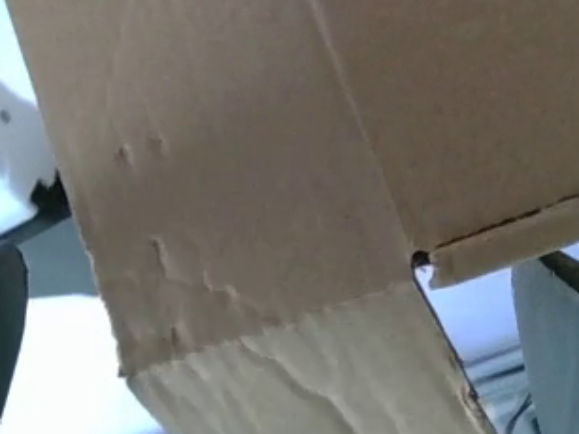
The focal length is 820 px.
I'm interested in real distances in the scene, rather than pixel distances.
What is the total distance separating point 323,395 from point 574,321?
0.038m

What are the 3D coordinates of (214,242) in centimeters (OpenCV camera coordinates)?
(-1.1, 0.4, 12.4)

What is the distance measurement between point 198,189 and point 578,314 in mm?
58

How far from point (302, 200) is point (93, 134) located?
3.6 centimetres

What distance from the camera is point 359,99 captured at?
0.115 m

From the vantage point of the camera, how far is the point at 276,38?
0.118m

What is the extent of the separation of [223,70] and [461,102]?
0.117ft

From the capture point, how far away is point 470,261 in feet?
0.366

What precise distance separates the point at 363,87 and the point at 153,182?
0.118 feet

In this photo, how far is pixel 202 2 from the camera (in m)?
0.121

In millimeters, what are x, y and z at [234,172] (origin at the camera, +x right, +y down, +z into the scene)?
(-8, -7, 122)

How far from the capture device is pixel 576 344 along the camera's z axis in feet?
0.393

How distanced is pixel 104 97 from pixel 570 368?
0.267 feet

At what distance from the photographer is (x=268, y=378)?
12.4cm

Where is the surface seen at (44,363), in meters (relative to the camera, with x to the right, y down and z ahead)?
(-0.248, 0.146, 0.838)

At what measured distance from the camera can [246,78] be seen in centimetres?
12.0

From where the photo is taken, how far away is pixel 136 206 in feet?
0.419

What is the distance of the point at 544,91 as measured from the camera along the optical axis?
10.3cm
